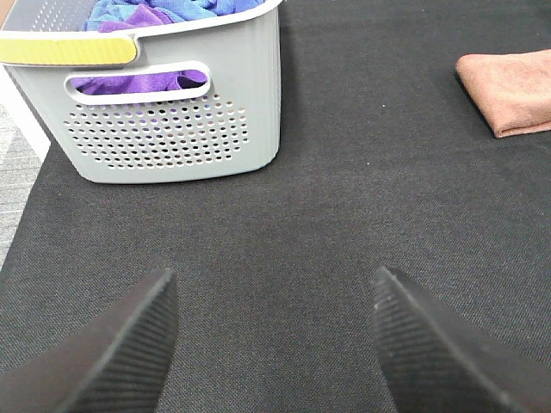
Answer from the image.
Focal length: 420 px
1. Tell me whether the yellow grip at 48,49 sits left of the fingers.
Options: No | Yes
Yes
2. How much further along its pointing direction must the tool tip go to reach the level of the yellow grip at 48,49?
Options: 0.366 meters | 0.247 meters
0.247 meters
